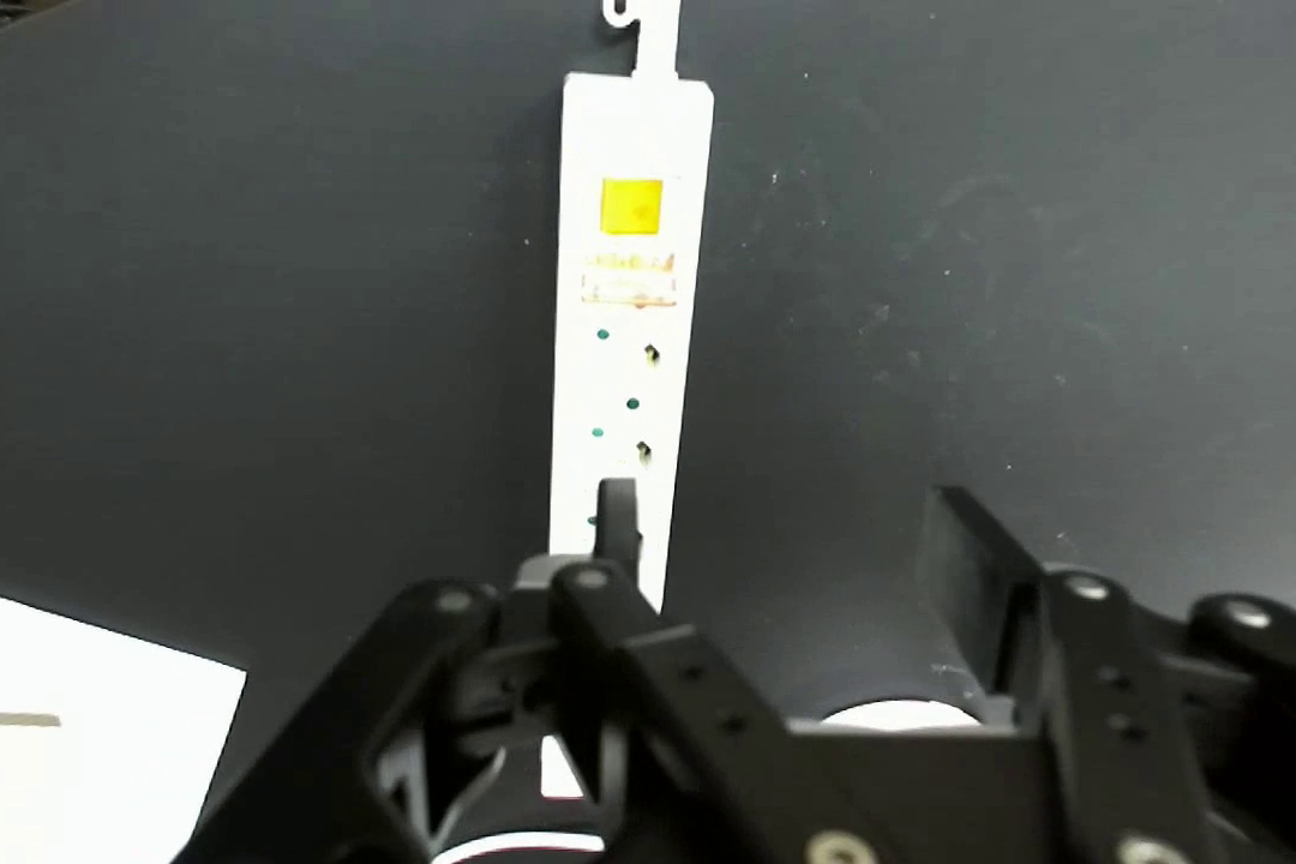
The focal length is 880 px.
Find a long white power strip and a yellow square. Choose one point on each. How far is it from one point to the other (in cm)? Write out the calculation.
Long white power strip: at (639, 132), depth ≈ 31.7 cm
Yellow square: at (630, 207), depth ≈ 32.2 cm
Gap in the image plane ≈ 2.5 cm
Depth gap = 32.2 − 31.7 = 0.5 cm
Straight-line distance = √(gap in the image plane² + depth gap²) = √(2.5² + 0.5²) = 2.5 cm
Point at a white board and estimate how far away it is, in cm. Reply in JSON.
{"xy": [33, 733], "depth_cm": 44.2}
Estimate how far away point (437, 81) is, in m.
0.317
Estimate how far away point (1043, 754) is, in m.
0.093
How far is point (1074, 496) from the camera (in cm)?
40.7
